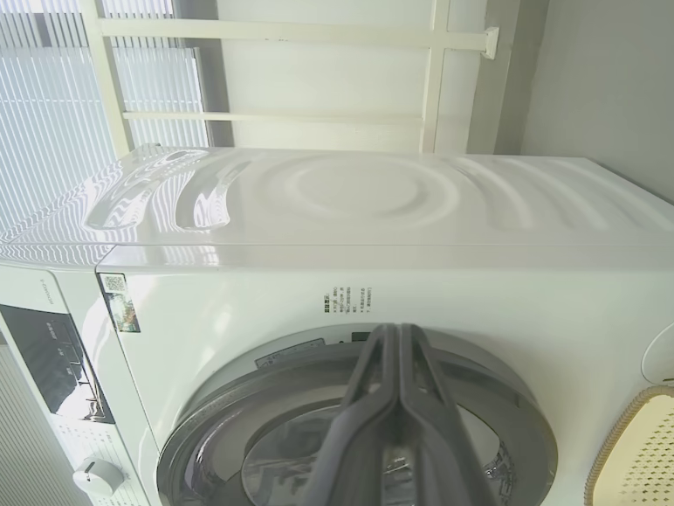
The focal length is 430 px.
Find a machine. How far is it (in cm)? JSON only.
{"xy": [438, 276], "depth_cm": 41.7}
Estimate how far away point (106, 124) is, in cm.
126.9
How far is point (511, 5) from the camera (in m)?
1.030
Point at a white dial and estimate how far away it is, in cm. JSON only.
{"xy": [97, 476], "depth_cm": 51.9}
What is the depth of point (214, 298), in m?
0.409
